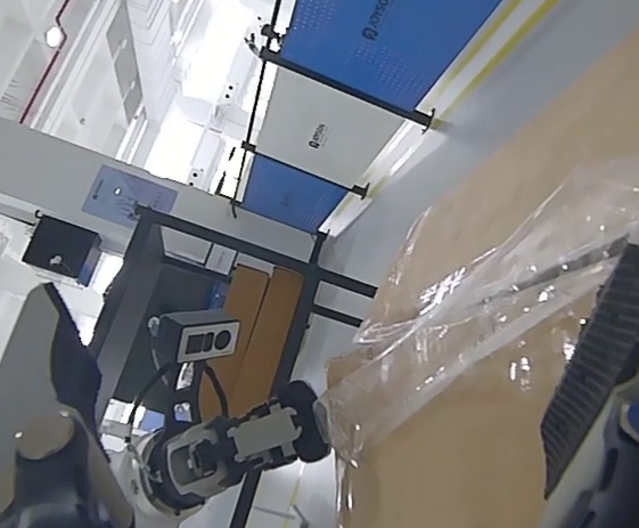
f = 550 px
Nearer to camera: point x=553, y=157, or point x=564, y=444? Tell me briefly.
Of point x=553, y=157 and point x=564, y=444, nearest the camera position is point x=564, y=444.
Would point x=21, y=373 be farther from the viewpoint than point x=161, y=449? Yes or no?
no
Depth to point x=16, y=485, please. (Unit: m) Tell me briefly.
The distance from the camera to point x=16, y=485 is 0.076 meters.
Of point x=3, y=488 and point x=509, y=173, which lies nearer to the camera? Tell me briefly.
Weighing point x=3, y=488 against point x=509, y=173 for camera distance, the nearer is point x=3, y=488.
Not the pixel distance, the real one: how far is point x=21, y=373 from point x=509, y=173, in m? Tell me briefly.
Point x=509, y=173 lies at a distance from point x=21, y=373 of about 0.235 meters.
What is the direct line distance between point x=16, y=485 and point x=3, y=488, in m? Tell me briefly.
Between point x=16, y=485 and point x=3, y=488, the distance is 0.003 meters.
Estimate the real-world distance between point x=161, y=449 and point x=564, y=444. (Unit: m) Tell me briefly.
Between point x=161, y=449 and point x=564, y=444, the distance is 0.393 meters.
